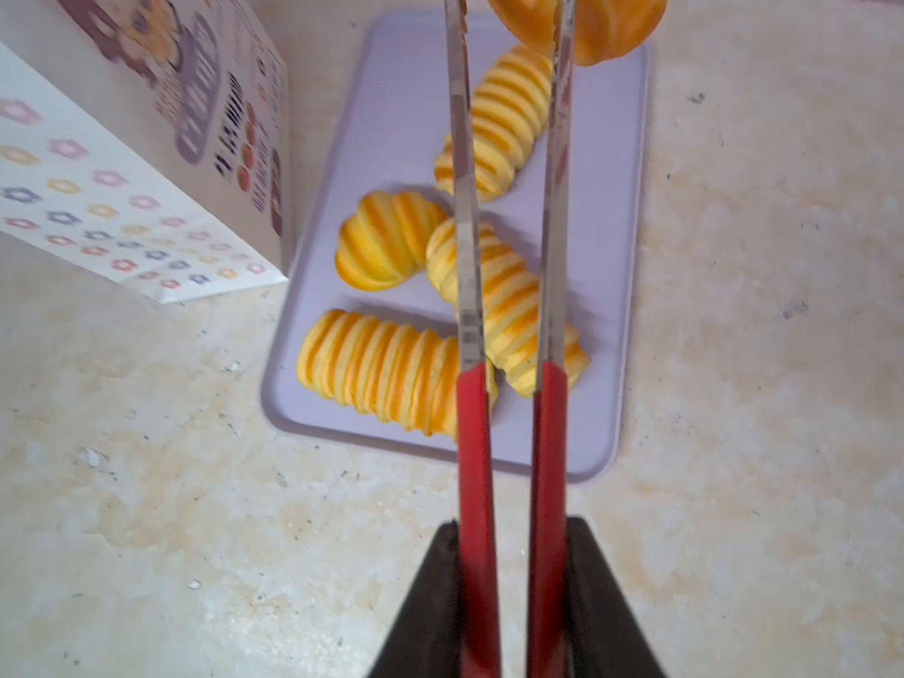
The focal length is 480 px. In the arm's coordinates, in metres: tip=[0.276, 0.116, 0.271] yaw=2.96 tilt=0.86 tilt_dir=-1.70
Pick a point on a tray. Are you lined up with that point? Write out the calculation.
Tray: at (603, 226)
Spot straight below the gripper: (506, 561)
Error right in the picture ≈ 0.063 m
Error up in the picture ≈ 0.204 m
Picture right, in the arm's axes = (cos(yaw), sin(yaw)) = (cos(2.96), sin(2.96)) = (-0.984, 0.181)
Picture up, in the arm's axes = (-sin(yaw), cos(yaw)) = (-0.181, -0.984)
Move = error right × picture right + error up × picture up = 0.063 × (-0.984, 0.181) + 0.204 × (-0.181, -0.984) = (-0.099, -0.189) m
Goal = tip + move = (0.276, 0.116) + (-0.099, -0.189) = (0.177, -0.073) m
Distance to move = √((-0.099)² + (-0.189)²) = 0.213 m
Lined up (within 0.02 m)? 0.213 ≥ 0.02, so no
